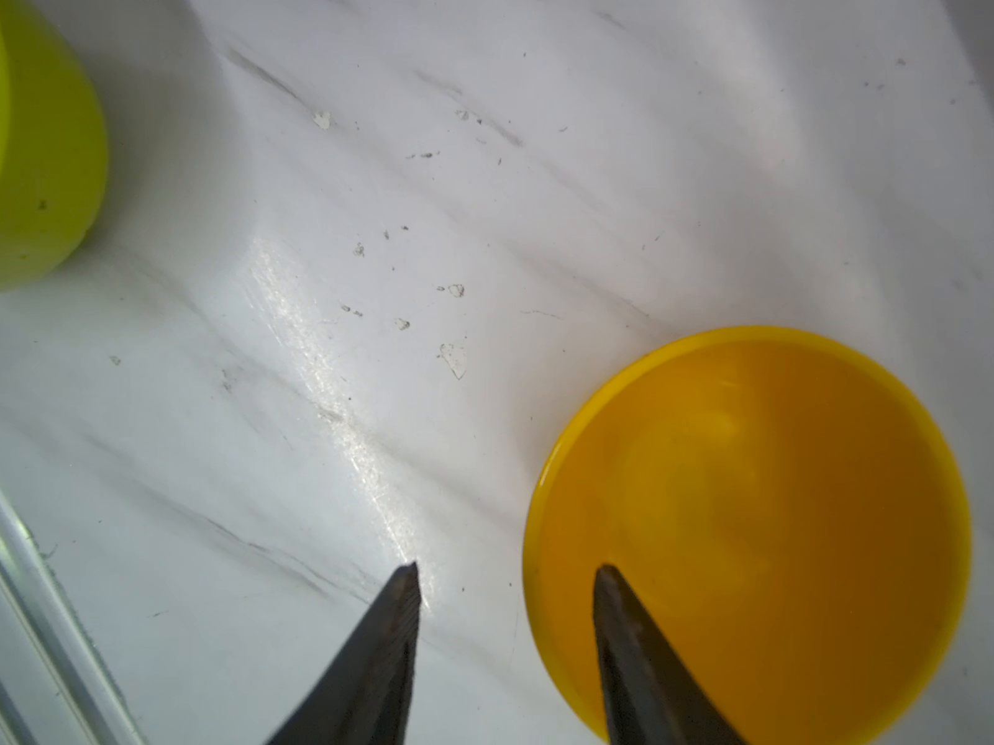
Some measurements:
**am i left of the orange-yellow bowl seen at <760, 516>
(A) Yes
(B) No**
A

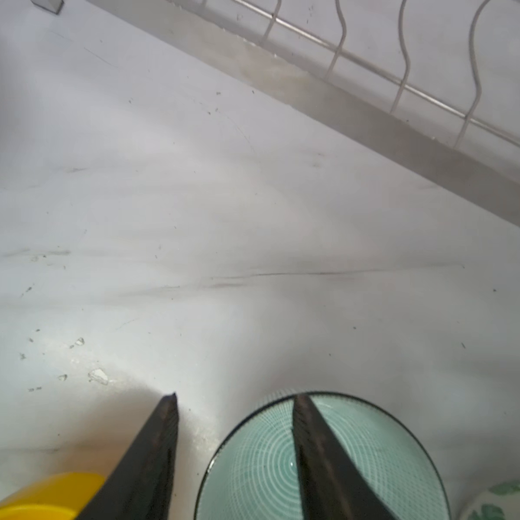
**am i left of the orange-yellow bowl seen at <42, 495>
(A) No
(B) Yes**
A

